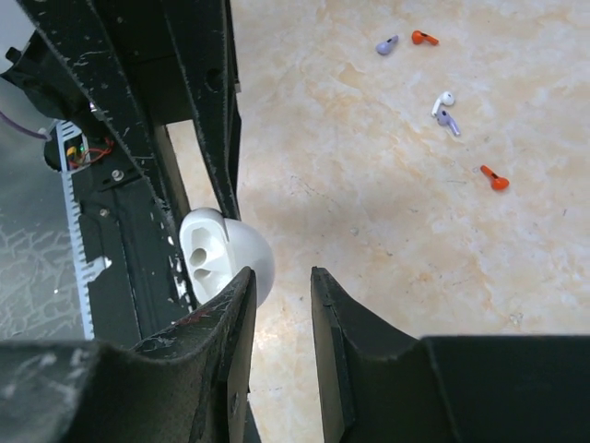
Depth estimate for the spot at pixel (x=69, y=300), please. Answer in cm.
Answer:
About 41.8 cm.
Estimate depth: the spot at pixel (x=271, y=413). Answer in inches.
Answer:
About 13.7 in.
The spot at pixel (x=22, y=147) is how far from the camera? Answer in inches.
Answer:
About 20.0 in.
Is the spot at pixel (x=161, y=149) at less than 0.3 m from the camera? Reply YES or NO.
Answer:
YES.
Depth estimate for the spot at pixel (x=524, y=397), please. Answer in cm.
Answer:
About 3.1 cm.
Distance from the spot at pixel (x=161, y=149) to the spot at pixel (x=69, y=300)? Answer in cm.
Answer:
About 35.2 cm.
